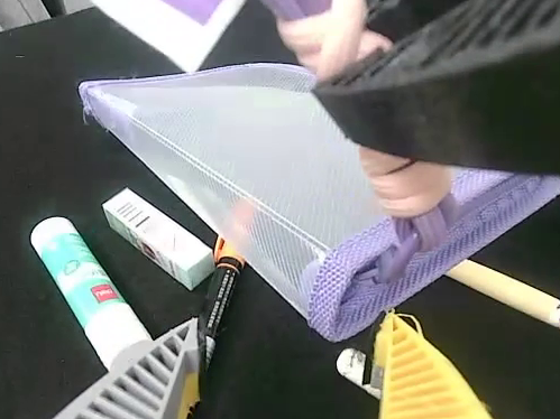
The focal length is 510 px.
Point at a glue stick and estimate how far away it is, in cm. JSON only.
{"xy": [82, 282], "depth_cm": 20.8}
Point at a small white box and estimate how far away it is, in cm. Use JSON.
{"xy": [157, 238], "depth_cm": 22.6}
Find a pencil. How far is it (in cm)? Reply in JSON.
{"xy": [530, 301], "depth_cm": 21.8}
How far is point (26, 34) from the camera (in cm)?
38.4
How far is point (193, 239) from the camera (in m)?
0.225
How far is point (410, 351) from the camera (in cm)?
11.9
